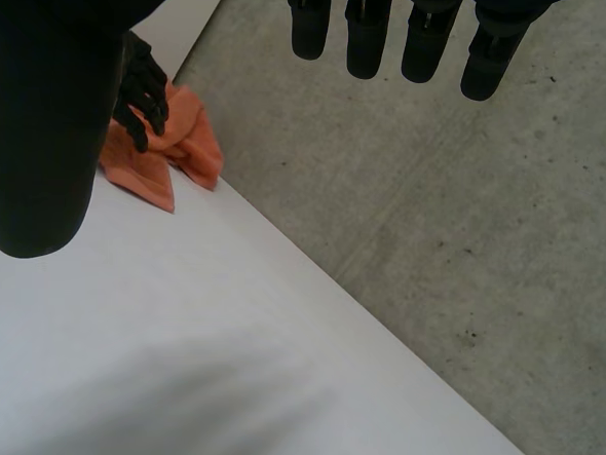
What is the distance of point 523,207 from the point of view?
581 millimetres

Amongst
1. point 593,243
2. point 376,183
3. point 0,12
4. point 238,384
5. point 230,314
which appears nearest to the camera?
point 0,12

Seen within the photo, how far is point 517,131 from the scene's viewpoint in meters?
0.592

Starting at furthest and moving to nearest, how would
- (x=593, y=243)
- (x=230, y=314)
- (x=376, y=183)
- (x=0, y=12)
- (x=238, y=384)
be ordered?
(x=376, y=183) > (x=593, y=243) > (x=230, y=314) > (x=238, y=384) > (x=0, y=12)

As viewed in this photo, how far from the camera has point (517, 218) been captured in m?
0.583

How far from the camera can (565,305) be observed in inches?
21.53

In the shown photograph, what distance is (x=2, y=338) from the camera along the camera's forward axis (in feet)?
0.707

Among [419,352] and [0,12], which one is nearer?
[0,12]

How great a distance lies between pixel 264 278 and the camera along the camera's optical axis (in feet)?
1.669

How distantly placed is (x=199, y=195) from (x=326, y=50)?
0.360m

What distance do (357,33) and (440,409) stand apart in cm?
47.1

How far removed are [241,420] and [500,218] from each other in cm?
48.5

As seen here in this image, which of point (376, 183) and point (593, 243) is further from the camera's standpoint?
point (376, 183)

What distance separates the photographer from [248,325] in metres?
0.385

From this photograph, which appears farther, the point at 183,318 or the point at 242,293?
the point at 242,293

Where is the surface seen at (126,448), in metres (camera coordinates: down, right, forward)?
(0.106, -0.085, 0.193)

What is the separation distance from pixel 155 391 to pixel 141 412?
0.83 inches

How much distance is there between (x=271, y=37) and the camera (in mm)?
798

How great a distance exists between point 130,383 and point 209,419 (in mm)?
51

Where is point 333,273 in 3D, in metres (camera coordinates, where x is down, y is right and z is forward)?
(0.080, 0.052, 0.708)

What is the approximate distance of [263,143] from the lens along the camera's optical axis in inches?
31.17

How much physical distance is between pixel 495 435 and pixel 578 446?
99 millimetres

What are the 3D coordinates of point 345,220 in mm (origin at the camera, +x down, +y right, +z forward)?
(-13, 73, 703)
